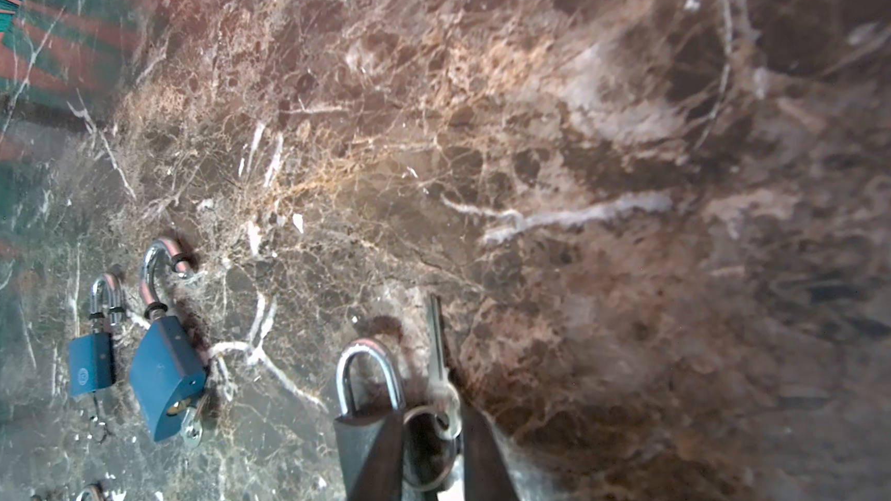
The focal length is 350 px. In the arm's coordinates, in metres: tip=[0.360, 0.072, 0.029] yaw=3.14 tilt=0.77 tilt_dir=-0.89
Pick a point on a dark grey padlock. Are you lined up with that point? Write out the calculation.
Dark grey padlock: at (362, 434)
Going straight down, the gripper lands at: (450, 412)
Gap right in the picture ≈ -0.027 m
Gap up in the picture ≈ -0.008 m
Picture right, in the arm's axes = (cos(yaw), sin(yaw)) = (cos(3.14), sin(3.14)) = (-1.000, 0.002)
Picture up, in the arm's axes = (-sin(yaw), cos(yaw)) = (-0.002, -1.000)
Move = gap right * picture right + gap up * picture up = -0.027 * (-1.000, 0.002) + (-0.008) * (-0.002, -1.000) = (0.027, 0.008) m
Target = tip + move = (0.360, 0.072) + (0.027, 0.008) = (0.387, 0.080) m
Distance to move = sqrt(0.027^2 + 0.008^2) = 0.028 m
Lined up (within 0.02 m)? 0.028 >= 0.02, so no
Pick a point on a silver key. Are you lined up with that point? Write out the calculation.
Silver key: at (435, 340)
Going straight down, the gripper lands at: (450, 412)
Gap right in the picture ≈ -0.005 m
Gap up in the picture ≈ 0.020 m
Picture right, in the arm's axes = (cos(yaw), sin(yaw)) = (cos(3.14), sin(3.14)) = (-1.000, 0.002)
Picture up, in the arm's axes = (-sin(yaw), cos(yaw)) = (-0.002, -1.000)
Move = gap right * picture right + gap up * picture up = -0.005 * (-1.000, 0.002) + 0.020 * (-0.002, -1.000) = (0.005, -0.020) m
Target = tip + move = (0.360, 0.072) + (0.005, -0.020) = (0.365, 0.052) m
Distance to move = sqrt(0.005^2 + (-0.020)^2) = 0.021 m
Lined up (within 0.02 m)? 0.021 >= 0.02, so no
